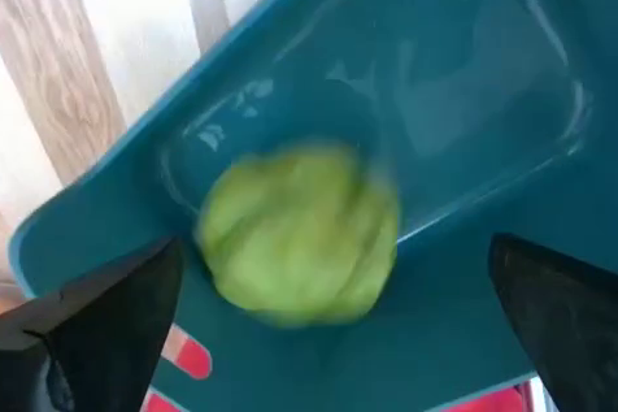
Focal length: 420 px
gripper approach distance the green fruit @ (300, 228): 2.8 cm
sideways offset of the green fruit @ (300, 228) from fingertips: Left by 0.9 cm
